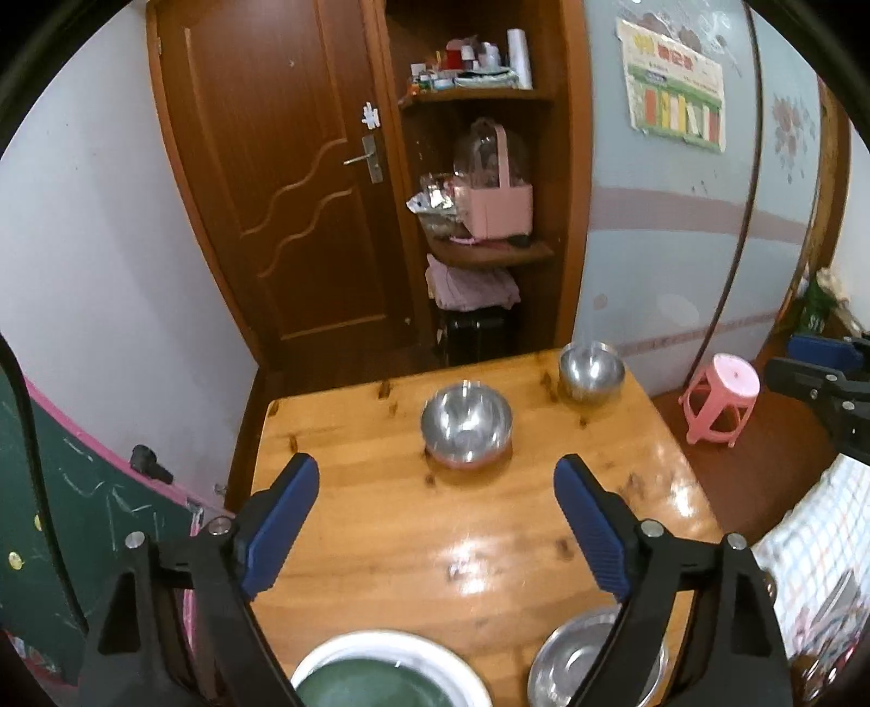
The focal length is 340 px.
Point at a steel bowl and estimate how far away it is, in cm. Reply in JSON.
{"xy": [466, 426], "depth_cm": 45.8}
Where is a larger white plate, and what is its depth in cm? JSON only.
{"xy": [412, 651], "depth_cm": 26.5}
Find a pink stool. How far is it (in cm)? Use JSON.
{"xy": [720, 376], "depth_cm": 90.9}
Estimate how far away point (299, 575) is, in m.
0.353
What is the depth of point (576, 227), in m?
0.672
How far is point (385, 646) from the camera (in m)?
0.271
